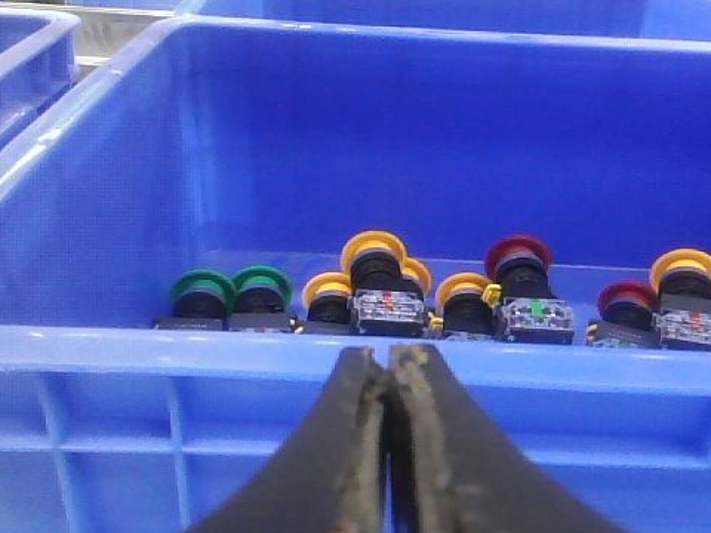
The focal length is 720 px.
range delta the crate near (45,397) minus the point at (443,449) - 9cm
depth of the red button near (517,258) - 41cm
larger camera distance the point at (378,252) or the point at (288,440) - the point at (378,252)
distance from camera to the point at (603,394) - 17cm
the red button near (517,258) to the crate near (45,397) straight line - 29cm
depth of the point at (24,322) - 25cm
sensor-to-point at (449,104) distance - 45cm
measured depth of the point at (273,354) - 17cm
